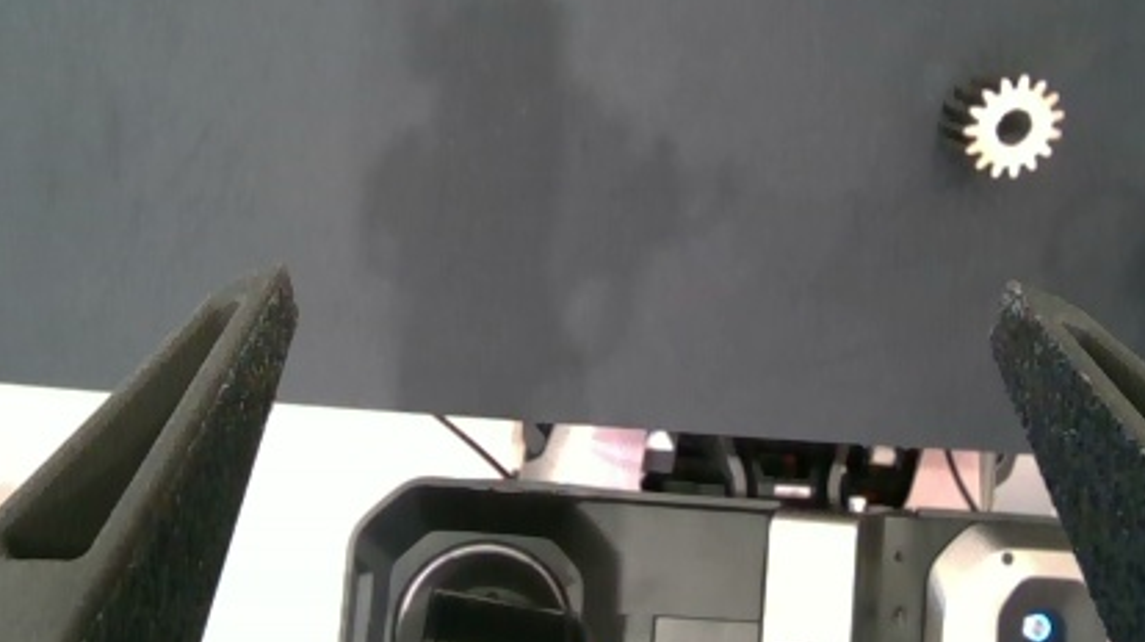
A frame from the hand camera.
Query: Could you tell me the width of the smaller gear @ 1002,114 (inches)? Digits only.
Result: 1.6
